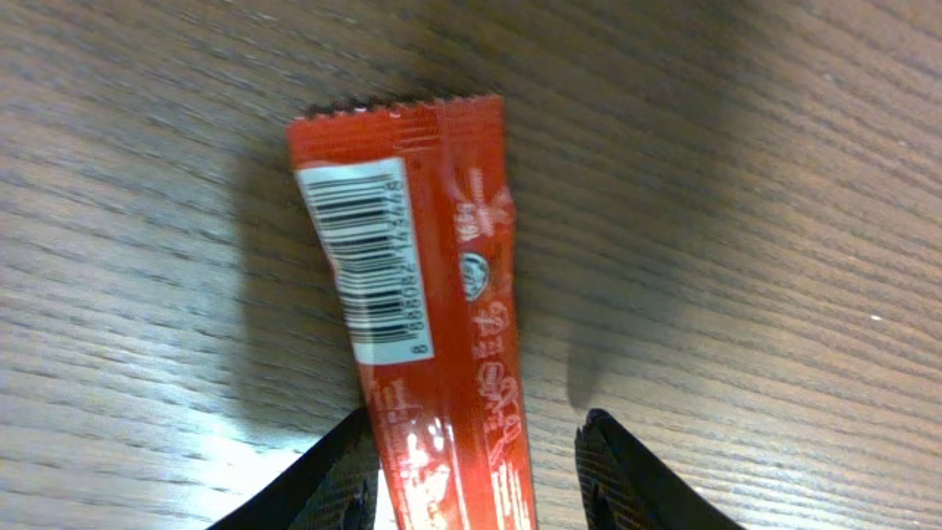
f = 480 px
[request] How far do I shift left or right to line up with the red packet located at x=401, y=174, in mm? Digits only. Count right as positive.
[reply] -10
